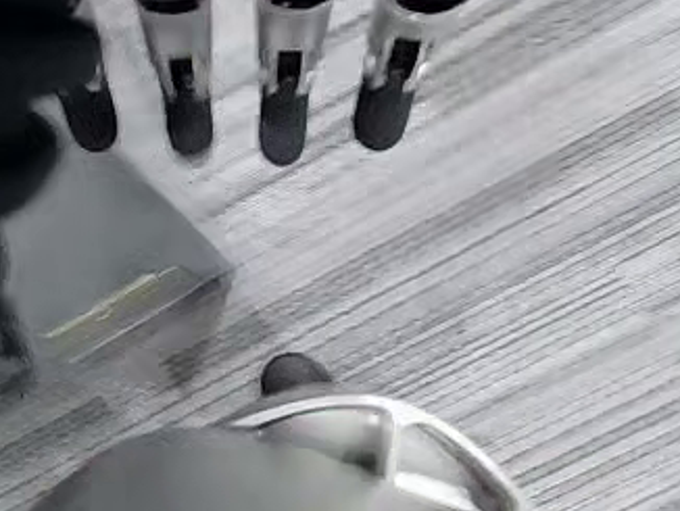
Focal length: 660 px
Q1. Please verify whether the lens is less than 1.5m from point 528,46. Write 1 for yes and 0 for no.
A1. 1

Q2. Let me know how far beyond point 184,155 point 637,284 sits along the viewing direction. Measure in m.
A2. 0.415m.

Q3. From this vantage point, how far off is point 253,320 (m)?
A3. 0.593m.

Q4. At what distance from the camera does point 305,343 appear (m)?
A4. 0.590m.

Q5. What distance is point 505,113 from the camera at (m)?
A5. 0.621m.

